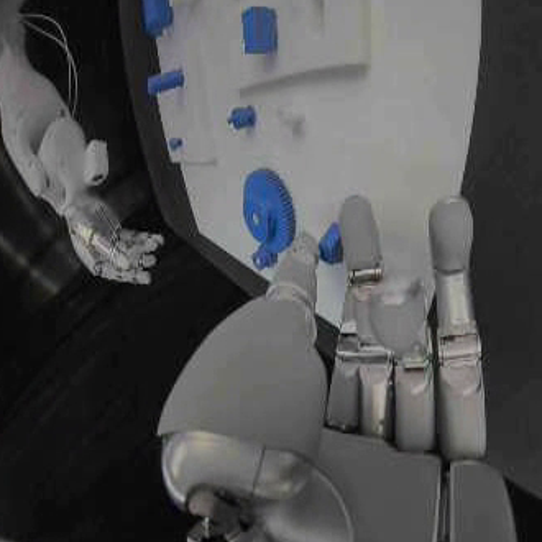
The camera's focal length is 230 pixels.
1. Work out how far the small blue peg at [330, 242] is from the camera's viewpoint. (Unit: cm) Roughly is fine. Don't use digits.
thirteen centimetres
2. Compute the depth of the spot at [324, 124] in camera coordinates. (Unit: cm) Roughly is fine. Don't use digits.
thirteen centimetres
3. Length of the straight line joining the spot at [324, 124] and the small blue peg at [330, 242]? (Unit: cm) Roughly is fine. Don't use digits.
six centimetres
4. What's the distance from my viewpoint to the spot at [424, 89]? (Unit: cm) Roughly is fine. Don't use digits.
eight centimetres
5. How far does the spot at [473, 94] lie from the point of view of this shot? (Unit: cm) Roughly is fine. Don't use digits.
six centimetres
